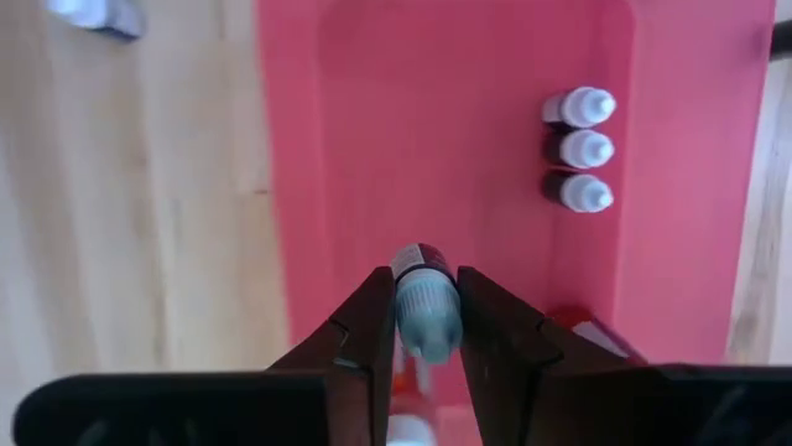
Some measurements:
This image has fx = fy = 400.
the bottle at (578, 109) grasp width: 1.7cm
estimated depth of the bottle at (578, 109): 17.6cm
